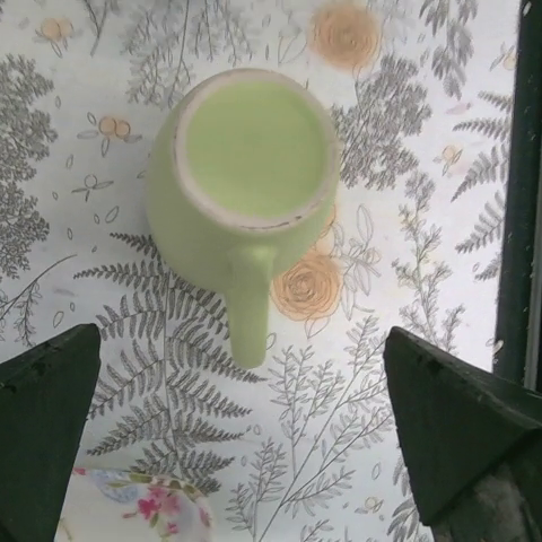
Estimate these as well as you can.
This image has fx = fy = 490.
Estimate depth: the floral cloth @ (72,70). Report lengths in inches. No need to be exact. 10
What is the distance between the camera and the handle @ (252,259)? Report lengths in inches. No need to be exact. 7
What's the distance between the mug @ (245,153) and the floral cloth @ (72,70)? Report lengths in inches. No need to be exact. 6
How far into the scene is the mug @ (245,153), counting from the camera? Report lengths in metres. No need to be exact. 0.16
